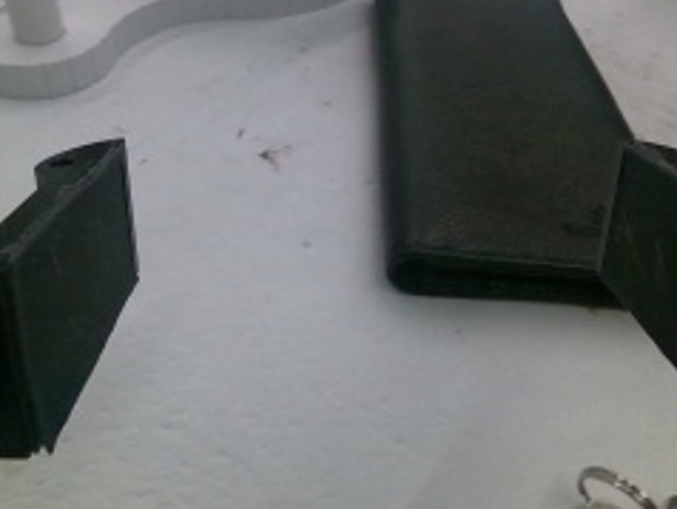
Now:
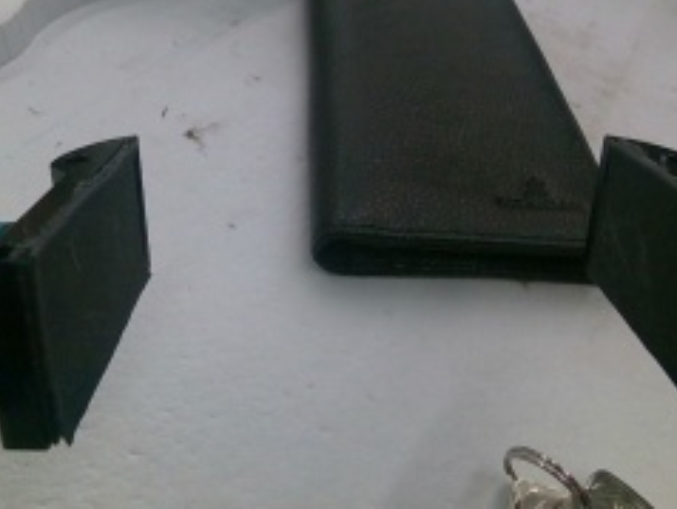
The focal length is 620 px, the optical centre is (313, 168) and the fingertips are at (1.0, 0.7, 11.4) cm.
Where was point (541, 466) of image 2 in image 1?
[616, 486]
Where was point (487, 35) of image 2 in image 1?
[551, 66]
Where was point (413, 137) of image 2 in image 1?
[482, 164]
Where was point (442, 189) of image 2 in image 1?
[511, 214]
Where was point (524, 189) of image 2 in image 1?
[592, 216]
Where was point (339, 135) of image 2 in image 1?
[411, 159]
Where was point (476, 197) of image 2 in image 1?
[545, 223]
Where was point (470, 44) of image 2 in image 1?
[535, 74]
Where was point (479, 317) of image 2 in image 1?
[548, 340]
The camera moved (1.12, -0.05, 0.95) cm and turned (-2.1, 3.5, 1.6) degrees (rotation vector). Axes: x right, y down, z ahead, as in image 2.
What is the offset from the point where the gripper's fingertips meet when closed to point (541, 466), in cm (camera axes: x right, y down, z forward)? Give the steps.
Match in image 1: (616, 486)
Lens distortion: small
With the camera's turn undone = (616, 486) rotated by (2.1, -3.5, -1.6) degrees = (574, 442)
Parallax in x = 574 - 541 = 33 px
Pixels from centre = 574 - 313 = 261 px
Depth = (focal length · move right - pixels from centre · move ahead) / parallax = (620 · 1.12 - 261 · 0.95) / 33 = (694.4 - 247.95) / 33 = 446.45 / 33 = 13.5 cm
Right of the camera = (x - centre x) · depth / focal length = (541 - 313) · 13.5 / 620 = 5.0 cm
Down from the camera = (y - centre y) · depth / focal length = (466 - 168) · 13.5 / 620 = 6.5 cm
Offset = (right, down, depth) - fingertips = (5.0, 6.5, 13.5) - (1.0, 0.7, 11.4) = (4.0, 5.8, 2.1) cm
Between the fingers? no
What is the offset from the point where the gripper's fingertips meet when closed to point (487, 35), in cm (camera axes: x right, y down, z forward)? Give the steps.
Match in image 1: (551, 66)
Lens distortion: small
With the camera's turn undone = (551, 66) rotated by (2.1, -3.5, -1.6) degrees = (507, 39)
Parallax in x = 507 - 487 = 20 px
Pixels from centre = 507 - 313 = 194 px
Depth = (focal length · move right - pixels from centre · move ahead) / parallax = (620 · 1.12 - 194 · 0.95) / 20 = (694.4 - 184.3) / 20 = 510.1 / 20 = 25.5 cm
Right of the camera = (x - centre x) · depth / focal length = (487 - 313) · 25.5 / 620 = 7.2 cm
Down from the camera = (y - centre y) · depth / focal length = (35 - 168) · 25.5 / 620 = -5.5 cm
Offset = (right, down, depth) - fingertips = (7.2, -5.5, 25.5) - (1.0, 0.7, 11.4) = (6.2, -6.2, 14.1) cm
Between the fingers? no
